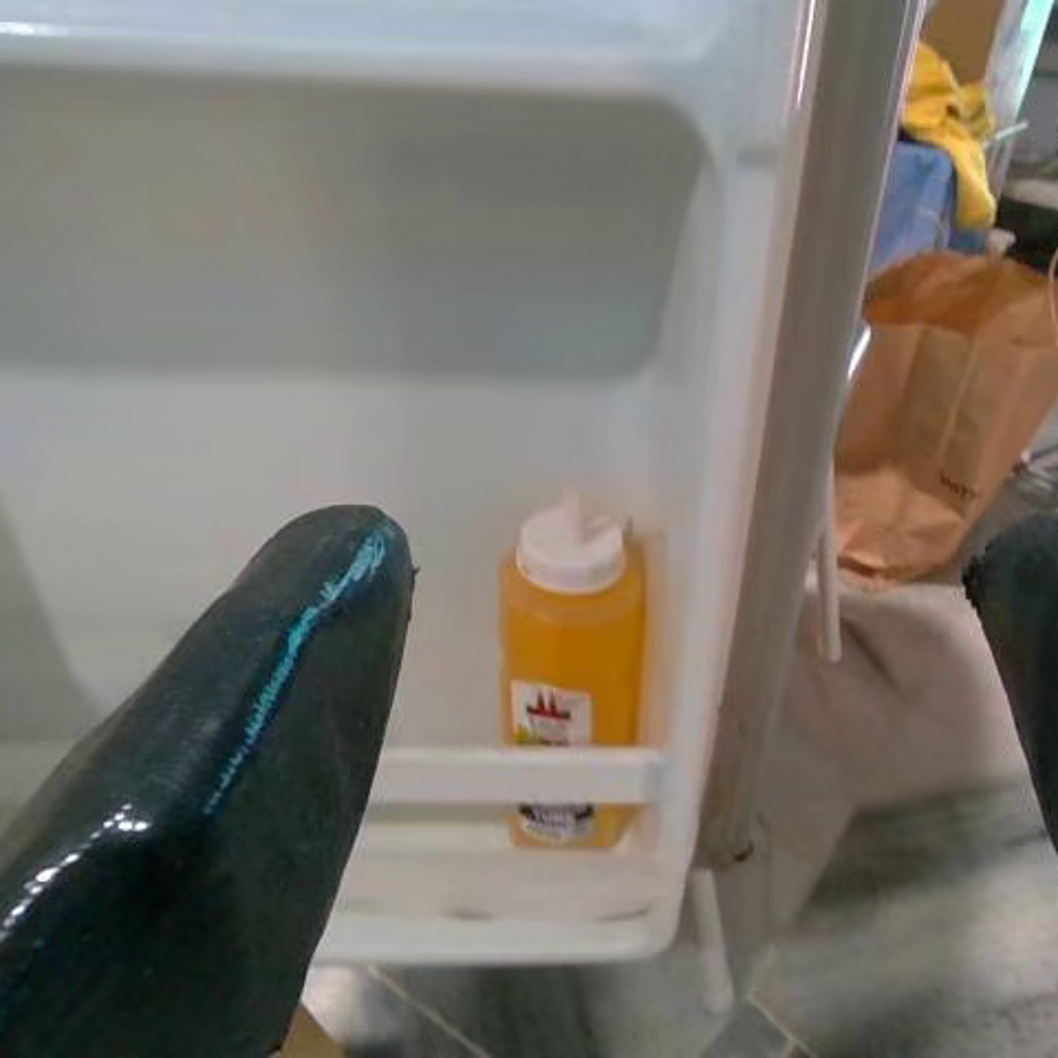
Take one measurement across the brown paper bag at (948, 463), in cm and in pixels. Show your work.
Real size ≈ 37.6 cm
Opposite edges: (925, 577), (990, 257)
Size in the image = √((990 - 925)² + (577 - 257)²) = 327 px
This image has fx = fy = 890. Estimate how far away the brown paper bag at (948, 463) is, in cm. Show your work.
Distance = focal length · real size / size in the image = 890 · 37.6 / 327 = 102.3 cm
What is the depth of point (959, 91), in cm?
121.5
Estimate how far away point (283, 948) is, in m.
0.068
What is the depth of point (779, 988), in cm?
66.3
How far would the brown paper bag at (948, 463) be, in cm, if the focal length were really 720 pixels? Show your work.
Distance = focal length · real size / size in the image = 720 · 37.6 / 327 = 82.8 cm
